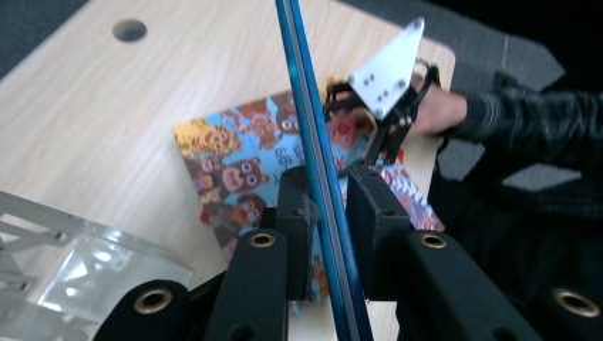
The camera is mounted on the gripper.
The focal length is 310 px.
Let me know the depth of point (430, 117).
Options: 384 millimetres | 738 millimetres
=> 384 millimetres
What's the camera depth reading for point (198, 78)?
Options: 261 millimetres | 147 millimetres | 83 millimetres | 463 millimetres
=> 463 millimetres
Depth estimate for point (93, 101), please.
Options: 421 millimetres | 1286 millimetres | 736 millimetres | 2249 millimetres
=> 421 millimetres
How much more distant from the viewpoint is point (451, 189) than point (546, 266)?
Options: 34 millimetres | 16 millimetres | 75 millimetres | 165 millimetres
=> 165 millimetres
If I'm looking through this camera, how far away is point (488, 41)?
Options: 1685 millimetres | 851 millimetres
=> 1685 millimetres
